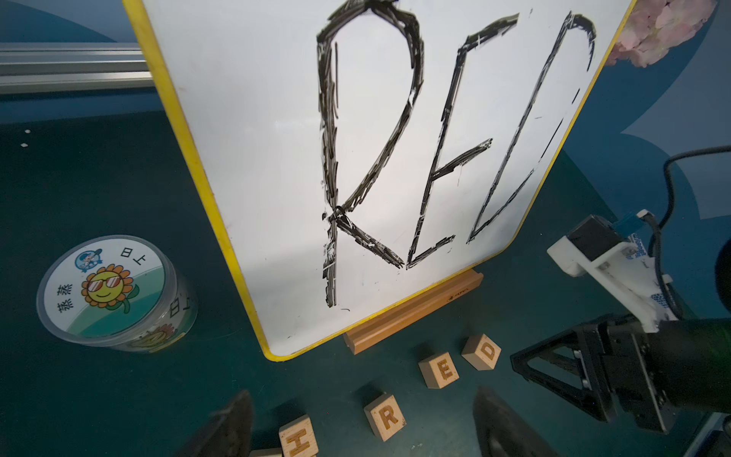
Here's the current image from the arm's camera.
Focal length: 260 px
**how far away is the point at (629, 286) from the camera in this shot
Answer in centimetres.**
about 19.6 cm

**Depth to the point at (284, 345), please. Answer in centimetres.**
about 22.5 cm

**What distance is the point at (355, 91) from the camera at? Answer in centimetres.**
about 13.5 cm

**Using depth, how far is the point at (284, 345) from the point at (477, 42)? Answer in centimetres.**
about 25.0 cm

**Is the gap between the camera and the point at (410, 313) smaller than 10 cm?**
no

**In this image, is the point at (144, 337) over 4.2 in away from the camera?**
yes

